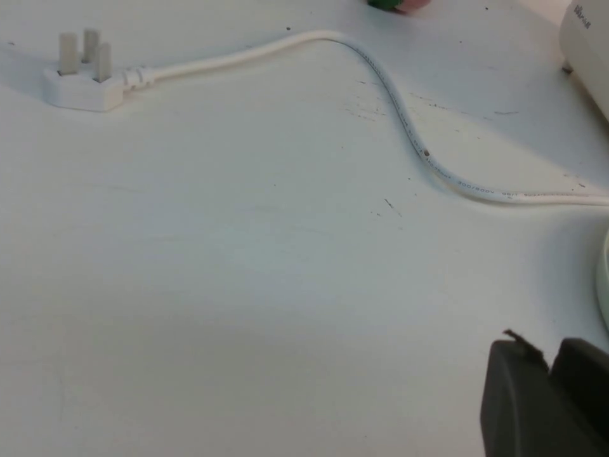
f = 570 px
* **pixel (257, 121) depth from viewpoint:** 13.3 inches
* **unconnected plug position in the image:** (80, 82)
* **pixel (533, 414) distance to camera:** 3.5 inches
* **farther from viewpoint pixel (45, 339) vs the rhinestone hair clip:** no rhinestone hair clip visible
